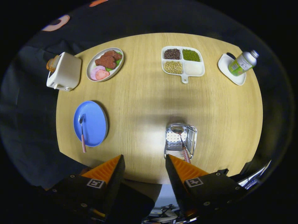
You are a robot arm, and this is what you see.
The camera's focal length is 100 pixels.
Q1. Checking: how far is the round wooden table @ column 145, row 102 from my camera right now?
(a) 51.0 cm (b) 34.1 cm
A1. b

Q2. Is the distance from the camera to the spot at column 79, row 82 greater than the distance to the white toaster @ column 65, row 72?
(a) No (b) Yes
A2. b

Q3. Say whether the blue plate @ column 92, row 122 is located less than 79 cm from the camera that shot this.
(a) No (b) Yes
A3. b

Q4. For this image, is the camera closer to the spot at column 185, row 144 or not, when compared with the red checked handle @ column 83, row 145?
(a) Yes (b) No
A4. a

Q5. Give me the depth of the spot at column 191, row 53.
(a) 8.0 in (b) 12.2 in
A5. b

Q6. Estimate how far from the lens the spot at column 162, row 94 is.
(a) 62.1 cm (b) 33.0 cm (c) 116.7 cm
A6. b

